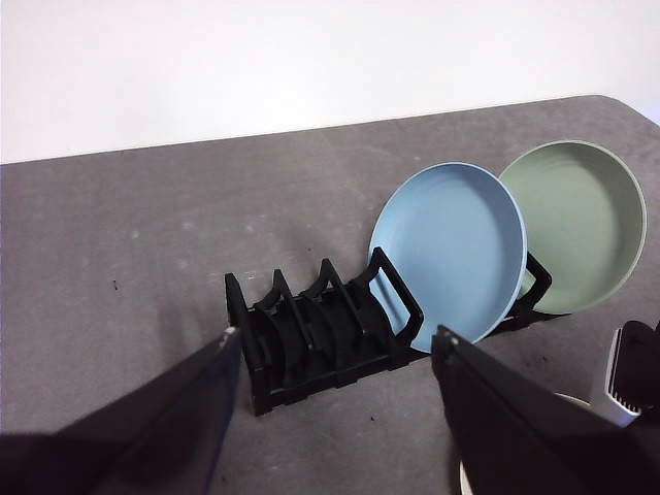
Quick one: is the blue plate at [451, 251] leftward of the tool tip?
Nope
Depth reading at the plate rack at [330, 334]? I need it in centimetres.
About 51.0cm
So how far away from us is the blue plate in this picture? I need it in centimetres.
About 50.8cm
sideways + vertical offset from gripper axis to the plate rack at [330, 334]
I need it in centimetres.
0.8cm to the left, 19.5cm down
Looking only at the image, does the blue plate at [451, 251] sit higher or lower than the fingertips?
Higher
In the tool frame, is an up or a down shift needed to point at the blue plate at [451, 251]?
Down
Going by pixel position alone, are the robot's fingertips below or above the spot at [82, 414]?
Above
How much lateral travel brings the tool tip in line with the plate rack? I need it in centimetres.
0.8cm to the left
